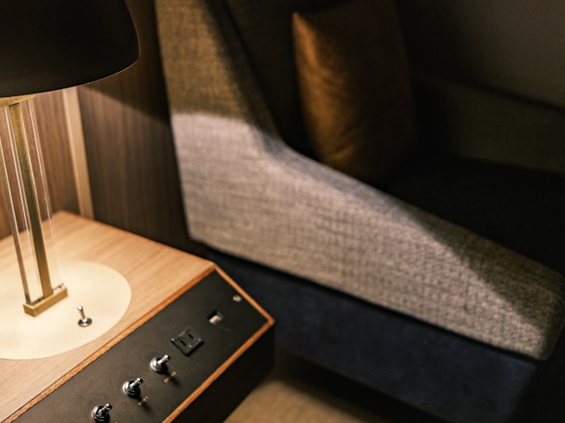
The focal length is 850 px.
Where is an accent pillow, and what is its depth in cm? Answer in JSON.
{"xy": [355, 86], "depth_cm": 176.6}
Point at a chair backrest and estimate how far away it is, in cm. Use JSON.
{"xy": [274, 3], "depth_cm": 177.0}
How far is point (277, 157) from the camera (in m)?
1.658
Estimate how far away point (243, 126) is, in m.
1.670
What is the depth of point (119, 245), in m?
1.568
